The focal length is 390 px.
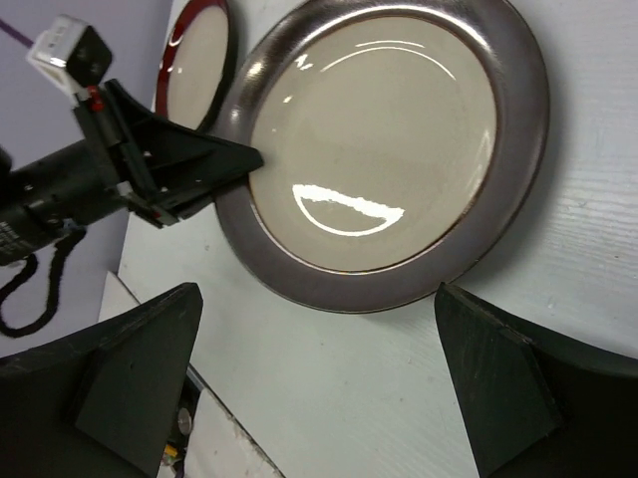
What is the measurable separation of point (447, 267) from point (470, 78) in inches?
4.41

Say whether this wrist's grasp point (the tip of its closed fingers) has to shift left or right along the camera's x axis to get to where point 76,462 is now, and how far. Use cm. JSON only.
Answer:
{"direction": "left", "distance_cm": 4.7}

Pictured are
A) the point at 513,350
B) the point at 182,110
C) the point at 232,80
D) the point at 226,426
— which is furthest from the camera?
the point at 182,110

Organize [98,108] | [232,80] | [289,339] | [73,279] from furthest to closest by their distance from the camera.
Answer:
[73,279], [232,80], [289,339], [98,108]

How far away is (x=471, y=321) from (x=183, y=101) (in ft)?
1.71

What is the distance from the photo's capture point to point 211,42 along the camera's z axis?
0.49 m

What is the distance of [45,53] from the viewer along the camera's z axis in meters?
0.27

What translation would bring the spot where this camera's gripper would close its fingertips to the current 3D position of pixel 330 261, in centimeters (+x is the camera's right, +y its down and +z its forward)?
(1.0, -0.5, 11.1)

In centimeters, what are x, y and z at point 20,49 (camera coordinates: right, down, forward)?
(-41.8, -26.7, 55.0)

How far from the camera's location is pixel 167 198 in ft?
0.88

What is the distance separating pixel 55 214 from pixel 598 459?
31.0 cm

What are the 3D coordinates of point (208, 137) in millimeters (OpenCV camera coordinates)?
(-78, -72, 285)

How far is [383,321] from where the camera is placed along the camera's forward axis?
271 mm

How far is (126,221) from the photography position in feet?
2.31

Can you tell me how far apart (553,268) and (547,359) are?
14.6 cm

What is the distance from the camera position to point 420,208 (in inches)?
9.53

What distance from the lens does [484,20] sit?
0.22 meters

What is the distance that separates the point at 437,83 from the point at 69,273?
675mm

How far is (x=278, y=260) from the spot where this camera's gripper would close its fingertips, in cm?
12.6

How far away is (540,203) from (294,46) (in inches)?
8.03

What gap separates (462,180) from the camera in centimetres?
22.5

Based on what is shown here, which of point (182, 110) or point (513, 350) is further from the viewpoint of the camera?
point (182, 110)

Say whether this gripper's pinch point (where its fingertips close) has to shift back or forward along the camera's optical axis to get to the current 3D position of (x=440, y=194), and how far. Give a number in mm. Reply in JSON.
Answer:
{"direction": "forward", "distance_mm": 86}

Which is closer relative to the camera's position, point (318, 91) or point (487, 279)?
point (487, 279)

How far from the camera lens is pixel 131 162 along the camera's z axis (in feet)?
0.86

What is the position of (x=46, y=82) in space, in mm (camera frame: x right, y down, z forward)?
(-401, -231, 577)

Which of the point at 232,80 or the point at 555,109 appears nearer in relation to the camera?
the point at 555,109
